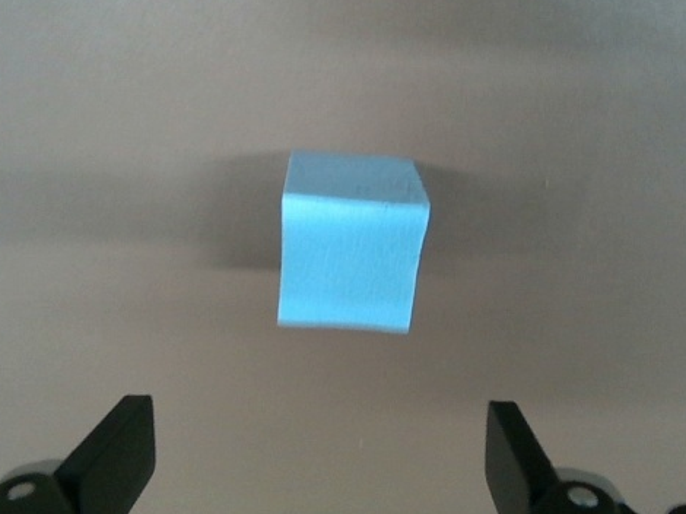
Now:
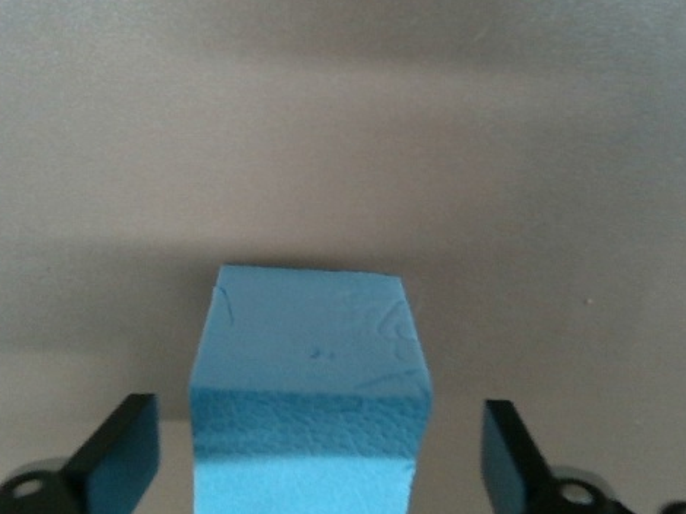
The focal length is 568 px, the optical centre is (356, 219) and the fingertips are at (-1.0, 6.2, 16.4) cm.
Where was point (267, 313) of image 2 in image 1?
[326, 173]
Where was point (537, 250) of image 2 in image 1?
[510, 149]
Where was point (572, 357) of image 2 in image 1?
[535, 225]
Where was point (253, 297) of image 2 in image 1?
[316, 164]
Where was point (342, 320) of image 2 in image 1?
[374, 176]
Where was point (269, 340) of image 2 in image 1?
[328, 183]
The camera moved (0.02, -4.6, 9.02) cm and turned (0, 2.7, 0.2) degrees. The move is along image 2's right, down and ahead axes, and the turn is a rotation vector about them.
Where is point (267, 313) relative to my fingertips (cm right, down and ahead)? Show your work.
In image 1: (326, 173)
Lens distortion: small
Corrected for the turn = (326, 173) rotated by (0, -2.7, -0.2) degrees = (299, 173)
Parallax in y = 173 - 313 = -140 px
Pixels from centre = 173 - 219 = -46 px
Depth = (focal length * move down - pixels from centre * move ahead) / parallax = (568 * (-4.6) - (-46) * 9.02) / (-140) = (-2612.8 - (-414.92)) / (-140) = -2197.88 / (-140) = 15.7 cm
Right of the camera = (x - centre x) * depth / focal length = (267 - 356) * 15.7 / 568 = -2.5 cm
Down from the camera = (y - centre y) * depth / focal length = (313 - 219) * 15.7 / 568 = 2.6 cm
Offset = (right, down, depth) - fingertips = (-2.5, 2.6, 15.7) - (-1.0, 6.2, 16.4) = (-1.5, -3.6, -0.7) cm
If I closed now, would that point be between the fingertips? no
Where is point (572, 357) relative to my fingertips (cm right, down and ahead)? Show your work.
In image 1: (535, 225)
Lens distortion: small
Corrected for the turn = (535, 225) rotated by (0, -2.7, -0.2) degrees = (506, 224)
Parallax in y = 224 - 357 = -133 px
Pixels from centre = 224 - 219 = 5 px
Depth = (focal length * move down - pixels from centre * move ahead) / parallax = (568 * (-4.6) - 5 * 9.02) / (-133) = (-2612.8 - 45.1) / (-133) = -2657.9 / (-133) = 20.0 cm
Right of the camera = (x - centre x) * depth / focal length = (572 - 356) * 20.0 / 568 = 7.6 cm
Down from the camera = (y - centre y) * depth / focal length = (357 - 219) * 20.0 / 568 = 4.9 cm
Offset = (right, down, depth) - fingertips = (7.6, 4.9, 20.0) - (-1.0, 6.2, 16.4) = (8.6, -1.3, 3.6) cm
If I closed now, would that point be between the fingertips? no
